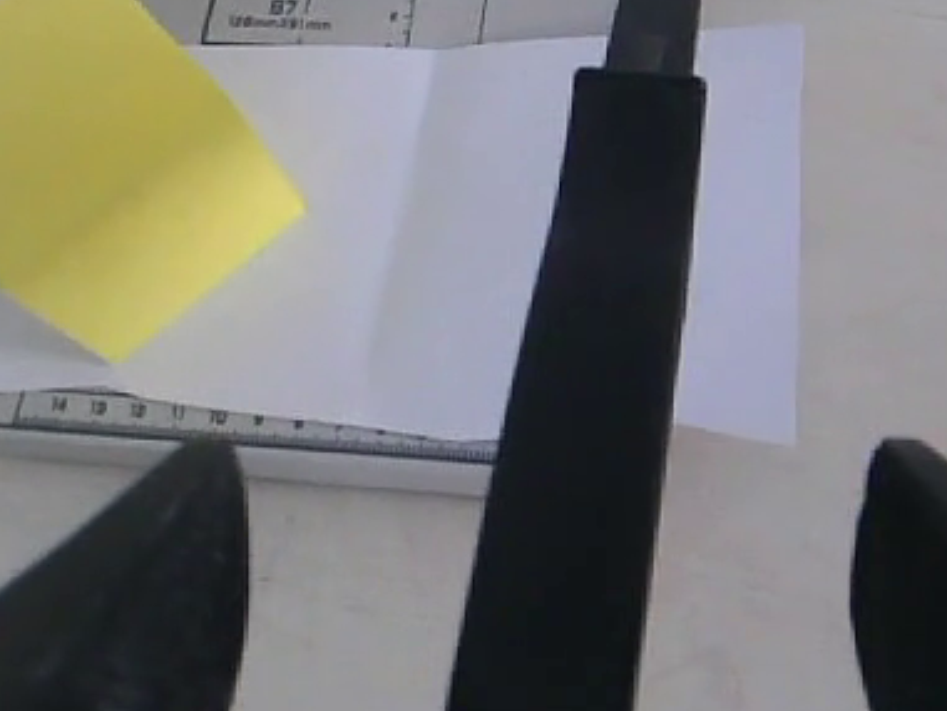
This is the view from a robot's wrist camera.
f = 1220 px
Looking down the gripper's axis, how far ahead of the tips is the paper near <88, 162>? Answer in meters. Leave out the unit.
0.143
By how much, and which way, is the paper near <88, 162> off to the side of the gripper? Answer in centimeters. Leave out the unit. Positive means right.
-9.6
